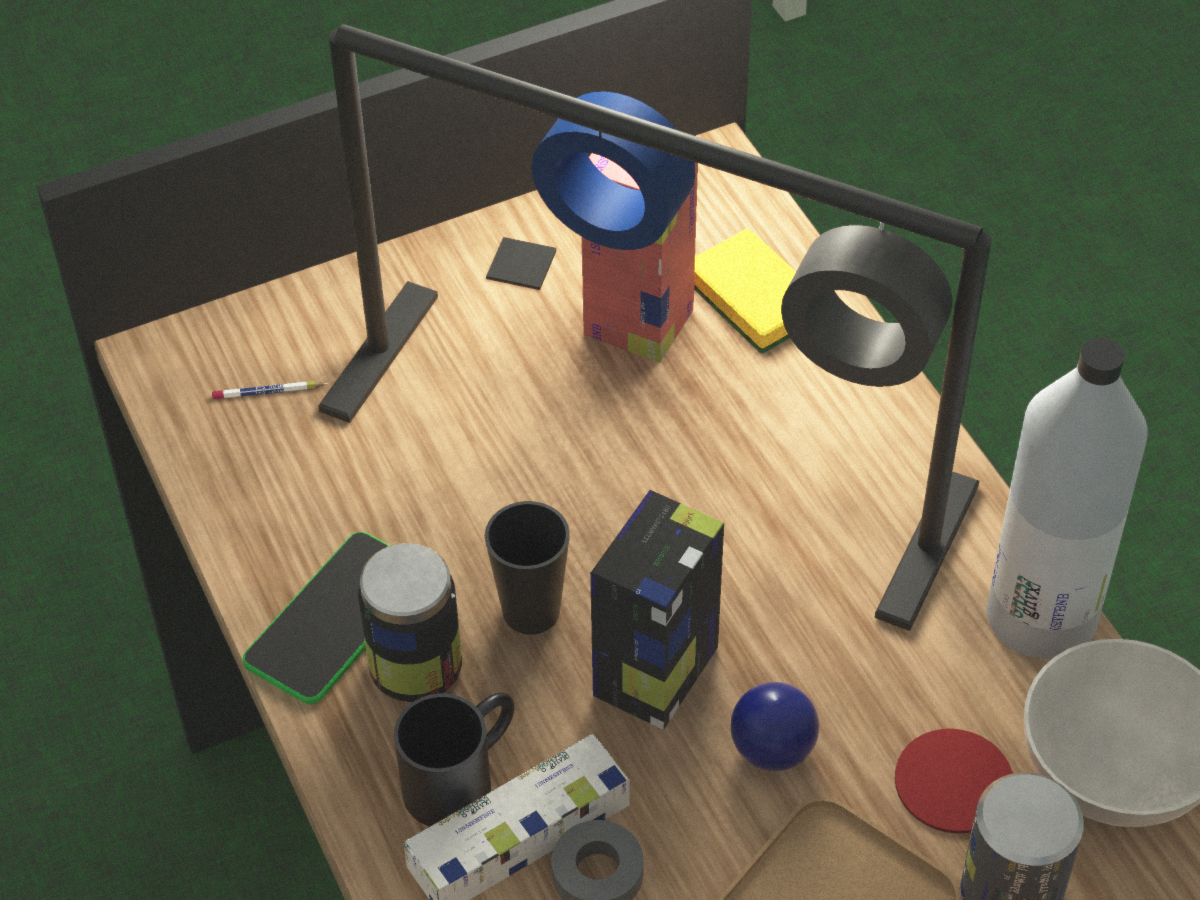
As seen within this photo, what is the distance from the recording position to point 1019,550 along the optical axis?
178.1cm

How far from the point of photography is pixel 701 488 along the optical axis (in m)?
1.97

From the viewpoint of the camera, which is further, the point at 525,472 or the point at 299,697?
the point at 525,472

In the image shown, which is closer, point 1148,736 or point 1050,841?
point 1050,841

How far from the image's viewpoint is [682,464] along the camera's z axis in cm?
198.8

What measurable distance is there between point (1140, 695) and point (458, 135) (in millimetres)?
765

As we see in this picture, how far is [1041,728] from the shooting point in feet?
5.88

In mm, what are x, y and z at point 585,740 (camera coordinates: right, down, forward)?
(-11, 217, 1773)

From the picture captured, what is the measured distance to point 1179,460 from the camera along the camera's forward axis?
2.85 m

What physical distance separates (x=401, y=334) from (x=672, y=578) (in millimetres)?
462

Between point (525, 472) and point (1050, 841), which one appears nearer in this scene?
point (1050, 841)

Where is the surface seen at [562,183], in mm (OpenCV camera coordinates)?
(-29, -203, 1810)

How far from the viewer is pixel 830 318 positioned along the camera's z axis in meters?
1.74

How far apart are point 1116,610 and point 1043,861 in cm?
112.5

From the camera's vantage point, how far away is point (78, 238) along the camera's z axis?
1987 millimetres

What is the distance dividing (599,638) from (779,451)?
0.988ft

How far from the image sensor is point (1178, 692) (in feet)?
5.89
